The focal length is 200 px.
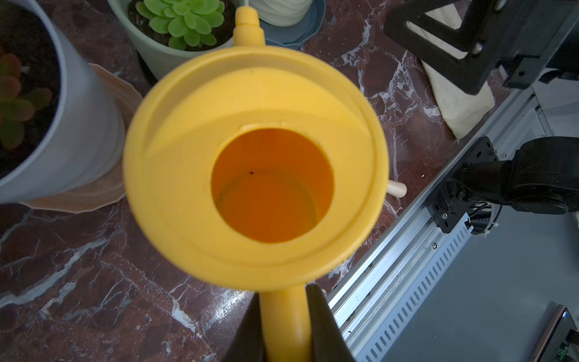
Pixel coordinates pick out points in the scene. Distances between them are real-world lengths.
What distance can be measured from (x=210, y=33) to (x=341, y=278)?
0.317 m

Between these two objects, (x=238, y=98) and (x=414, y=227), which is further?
(x=414, y=227)

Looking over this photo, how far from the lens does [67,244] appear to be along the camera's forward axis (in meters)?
0.202

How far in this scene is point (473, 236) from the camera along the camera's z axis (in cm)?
38.6

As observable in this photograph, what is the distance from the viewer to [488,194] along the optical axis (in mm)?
329

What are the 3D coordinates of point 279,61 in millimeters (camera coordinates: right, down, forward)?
(-3, -37, 67)

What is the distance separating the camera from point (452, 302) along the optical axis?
14.22 inches

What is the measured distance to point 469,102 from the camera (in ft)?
1.263

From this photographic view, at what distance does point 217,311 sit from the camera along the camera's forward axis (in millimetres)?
243

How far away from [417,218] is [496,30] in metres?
0.284

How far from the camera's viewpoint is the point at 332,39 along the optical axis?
0.308 meters

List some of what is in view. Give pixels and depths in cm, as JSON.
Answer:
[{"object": "green succulent", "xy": [181, 22], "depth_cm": 16.4}, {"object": "white pot", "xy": [77, 125], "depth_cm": 12.2}]

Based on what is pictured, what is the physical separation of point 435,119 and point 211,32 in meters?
0.387

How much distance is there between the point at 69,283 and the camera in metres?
0.201

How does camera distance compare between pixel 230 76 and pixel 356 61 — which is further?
pixel 356 61

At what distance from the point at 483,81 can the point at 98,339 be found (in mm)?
395

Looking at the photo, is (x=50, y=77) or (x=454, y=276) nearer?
(x=50, y=77)

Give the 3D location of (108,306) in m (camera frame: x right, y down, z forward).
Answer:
(-0.187, 0.123, 0.210)
